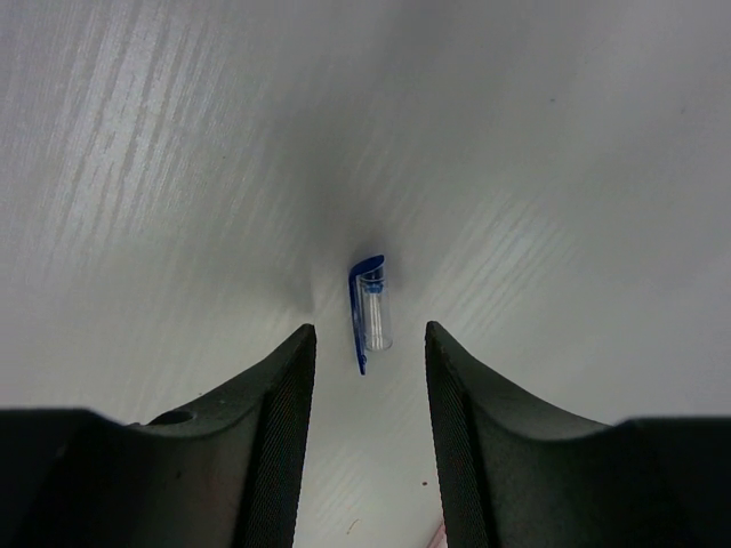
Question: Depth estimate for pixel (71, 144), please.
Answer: 11.8 cm

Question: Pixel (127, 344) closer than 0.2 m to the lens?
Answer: yes

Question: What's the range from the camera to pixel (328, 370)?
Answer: 17.2 cm

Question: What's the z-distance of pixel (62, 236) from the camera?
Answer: 13.0 cm

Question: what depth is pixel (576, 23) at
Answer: 12.3 cm

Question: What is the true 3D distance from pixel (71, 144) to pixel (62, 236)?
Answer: 2.9 cm

